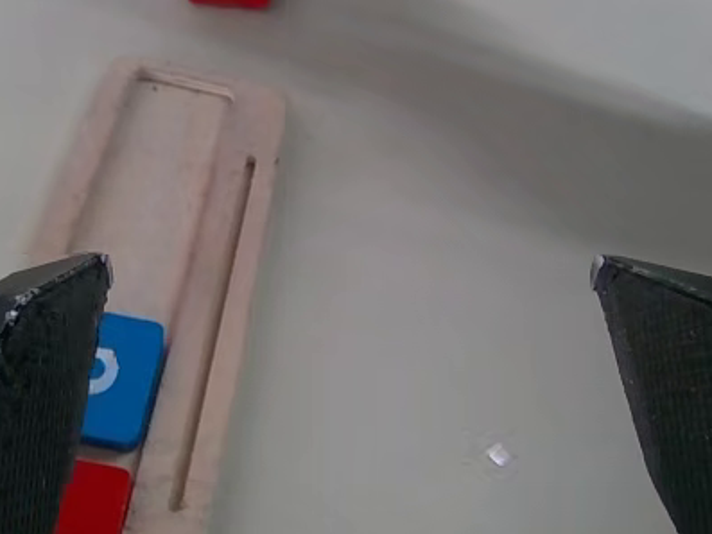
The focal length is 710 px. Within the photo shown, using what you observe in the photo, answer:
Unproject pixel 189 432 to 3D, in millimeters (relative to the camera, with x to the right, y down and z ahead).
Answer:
(-38, 38, 160)

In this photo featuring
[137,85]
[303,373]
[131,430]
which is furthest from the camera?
[137,85]

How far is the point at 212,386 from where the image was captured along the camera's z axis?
167 mm

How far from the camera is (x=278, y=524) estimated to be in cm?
16.0

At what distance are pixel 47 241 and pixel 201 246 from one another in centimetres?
4.0

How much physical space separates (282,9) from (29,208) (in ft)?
0.390

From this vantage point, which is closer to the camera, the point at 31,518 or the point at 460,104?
the point at 31,518

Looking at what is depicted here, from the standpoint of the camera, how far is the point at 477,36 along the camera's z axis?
0.872ft

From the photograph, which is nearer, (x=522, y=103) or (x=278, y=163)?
(x=278, y=163)

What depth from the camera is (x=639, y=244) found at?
9.01 inches

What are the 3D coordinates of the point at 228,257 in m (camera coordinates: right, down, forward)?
(-0.034, -0.003, 0.188)

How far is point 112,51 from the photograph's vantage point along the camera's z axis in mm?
222

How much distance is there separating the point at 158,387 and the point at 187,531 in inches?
1.28

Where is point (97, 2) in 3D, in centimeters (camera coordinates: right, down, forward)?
(-8.8, -9.1, 23.1)

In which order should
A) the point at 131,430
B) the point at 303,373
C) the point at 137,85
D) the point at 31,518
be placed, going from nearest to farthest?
the point at 31,518 → the point at 131,430 → the point at 303,373 → the point at 137,85

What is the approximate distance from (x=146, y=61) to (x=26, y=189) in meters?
0.057

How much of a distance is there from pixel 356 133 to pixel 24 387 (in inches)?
6.61

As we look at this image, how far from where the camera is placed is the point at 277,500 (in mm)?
162

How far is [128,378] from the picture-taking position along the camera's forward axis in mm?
158

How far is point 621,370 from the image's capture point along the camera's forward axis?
0.102m

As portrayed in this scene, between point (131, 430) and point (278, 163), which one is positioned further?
point (278, 163)

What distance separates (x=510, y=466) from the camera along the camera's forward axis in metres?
0.180

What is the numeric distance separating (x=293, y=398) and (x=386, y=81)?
12.0 centimetres
